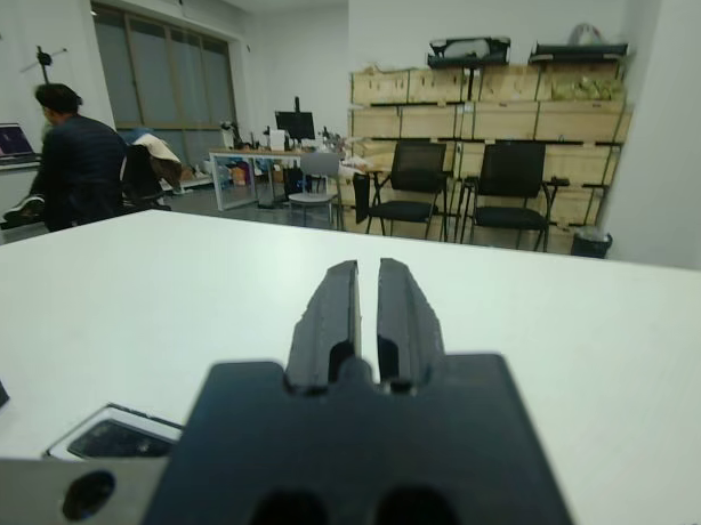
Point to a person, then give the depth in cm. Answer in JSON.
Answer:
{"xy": [75, 164], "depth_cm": 192.4}

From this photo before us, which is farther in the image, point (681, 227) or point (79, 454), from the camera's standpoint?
point (681, 227)

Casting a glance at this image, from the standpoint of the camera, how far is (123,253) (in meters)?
0.59

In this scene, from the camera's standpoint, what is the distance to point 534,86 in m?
2.42

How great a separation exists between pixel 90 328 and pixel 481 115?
2.67 meters

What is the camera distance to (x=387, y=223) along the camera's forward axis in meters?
2.67

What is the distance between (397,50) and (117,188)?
247.1 cm

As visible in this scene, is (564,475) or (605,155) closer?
(564,475)

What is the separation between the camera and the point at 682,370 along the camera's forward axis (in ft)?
0.94

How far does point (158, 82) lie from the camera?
169.66 inches

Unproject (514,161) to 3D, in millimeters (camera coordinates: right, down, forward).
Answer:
(1099, -677, 2263)

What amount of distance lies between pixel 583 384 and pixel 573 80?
277.5 centimetres

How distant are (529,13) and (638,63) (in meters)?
0.95

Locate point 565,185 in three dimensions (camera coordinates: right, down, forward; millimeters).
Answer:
(1457, -522, 2257)

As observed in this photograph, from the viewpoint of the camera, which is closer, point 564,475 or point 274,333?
point 564,475

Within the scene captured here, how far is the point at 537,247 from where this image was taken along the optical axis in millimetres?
2256

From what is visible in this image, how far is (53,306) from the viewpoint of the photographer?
1.371 ft

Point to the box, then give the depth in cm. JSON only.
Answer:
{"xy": [114, 437], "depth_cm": 21.0}

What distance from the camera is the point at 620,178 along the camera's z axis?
2064mm
